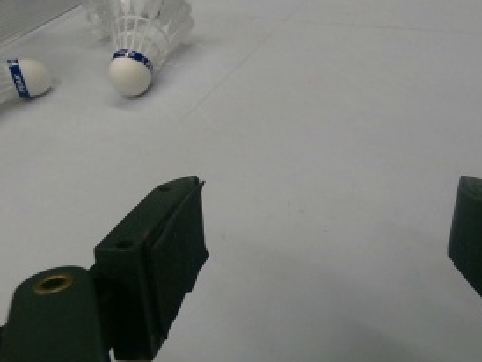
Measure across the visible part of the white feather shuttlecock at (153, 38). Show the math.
Physical size ~ 5.1 cm
Endpoints: (111, 38), (185, 38)
Size in the image = 185 - 111 = 74 px
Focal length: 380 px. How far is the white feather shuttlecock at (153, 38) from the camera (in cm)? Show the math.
Distance from the camera = focal length * physical size / size in the image = 380 * 5.1 / 74 = 26.2 cm
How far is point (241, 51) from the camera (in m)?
0.276
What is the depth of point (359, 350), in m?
0.124
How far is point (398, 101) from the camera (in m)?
0.211
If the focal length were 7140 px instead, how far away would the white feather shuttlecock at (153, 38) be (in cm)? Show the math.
Distance from the camera = focal length * physical size / size in the image = 7140 * 5.1 / 74 = 492.1 cm
